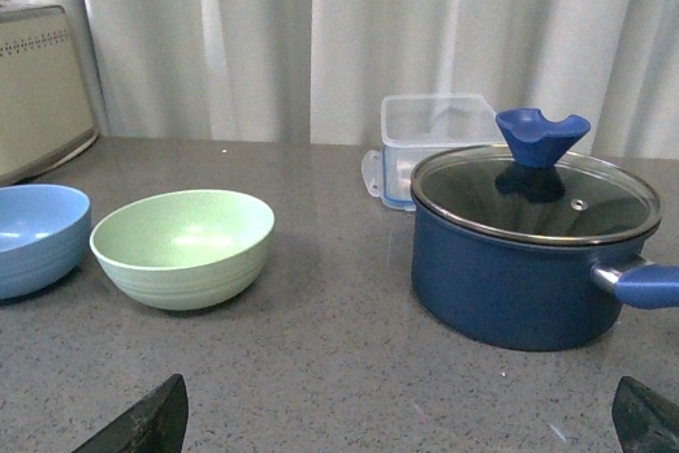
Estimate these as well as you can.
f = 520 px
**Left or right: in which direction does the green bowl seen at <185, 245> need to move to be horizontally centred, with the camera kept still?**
Right

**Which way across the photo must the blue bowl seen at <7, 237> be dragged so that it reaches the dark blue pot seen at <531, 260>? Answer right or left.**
Right

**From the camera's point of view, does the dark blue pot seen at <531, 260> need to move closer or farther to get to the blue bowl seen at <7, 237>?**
Farther

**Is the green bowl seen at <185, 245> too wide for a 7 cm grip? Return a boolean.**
True

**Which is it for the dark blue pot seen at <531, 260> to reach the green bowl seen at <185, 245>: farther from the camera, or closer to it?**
Farther

